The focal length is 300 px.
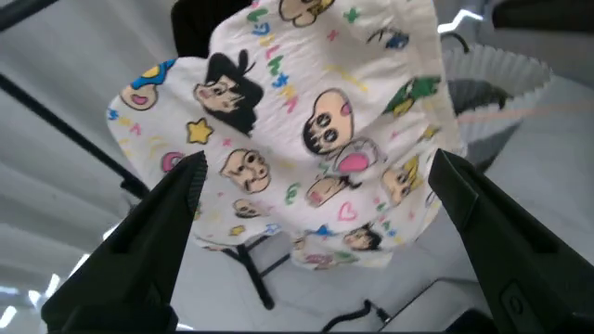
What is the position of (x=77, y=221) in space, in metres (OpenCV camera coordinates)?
(-1.088, 0.260, 1.483)

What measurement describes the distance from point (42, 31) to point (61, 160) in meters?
0.564

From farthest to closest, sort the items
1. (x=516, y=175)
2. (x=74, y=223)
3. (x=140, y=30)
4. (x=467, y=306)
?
(x=74, y=223)
(x=516, y=175)
(x=140, y=30)
(x=467, y=306)

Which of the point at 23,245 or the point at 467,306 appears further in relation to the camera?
the point at 23,245

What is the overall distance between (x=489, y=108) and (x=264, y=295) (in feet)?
3.341

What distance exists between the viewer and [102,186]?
1.469 m

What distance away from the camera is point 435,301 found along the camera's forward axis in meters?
0.825

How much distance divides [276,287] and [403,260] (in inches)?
20.24

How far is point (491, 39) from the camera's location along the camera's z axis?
1.584 metres

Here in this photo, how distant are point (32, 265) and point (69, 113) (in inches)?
33.35

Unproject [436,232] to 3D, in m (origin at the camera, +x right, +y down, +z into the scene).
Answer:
(0.546, 0.245, 1.162)

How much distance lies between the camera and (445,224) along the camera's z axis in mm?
1165

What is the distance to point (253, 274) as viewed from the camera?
4.107 ft

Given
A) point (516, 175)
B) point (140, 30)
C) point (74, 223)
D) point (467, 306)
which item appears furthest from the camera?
point (74, 223)

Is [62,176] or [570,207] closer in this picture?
[570,207]

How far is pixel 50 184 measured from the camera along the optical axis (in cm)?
129.3

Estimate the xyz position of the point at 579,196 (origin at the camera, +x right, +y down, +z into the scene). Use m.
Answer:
(1.033, 0.098, 1.085)

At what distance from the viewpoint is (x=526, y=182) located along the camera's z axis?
116.2 cm

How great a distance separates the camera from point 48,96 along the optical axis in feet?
3.285

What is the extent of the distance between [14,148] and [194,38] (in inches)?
35.97

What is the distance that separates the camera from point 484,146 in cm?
100.7

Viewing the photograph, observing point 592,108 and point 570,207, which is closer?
point 570,207

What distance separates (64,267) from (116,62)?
1127mm
